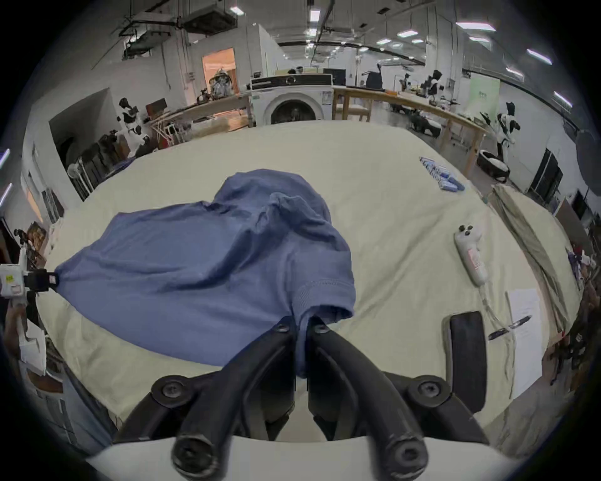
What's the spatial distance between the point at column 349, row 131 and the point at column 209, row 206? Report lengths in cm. approximately 65.7 cm
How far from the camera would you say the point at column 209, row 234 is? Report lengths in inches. approximately 12.4 in
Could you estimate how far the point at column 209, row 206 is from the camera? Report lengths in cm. approximately 35.0 cm
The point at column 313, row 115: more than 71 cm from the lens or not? yes
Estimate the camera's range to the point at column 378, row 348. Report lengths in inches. approximately 6.8 in
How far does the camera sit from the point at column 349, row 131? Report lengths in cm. approximately 66.5 cm
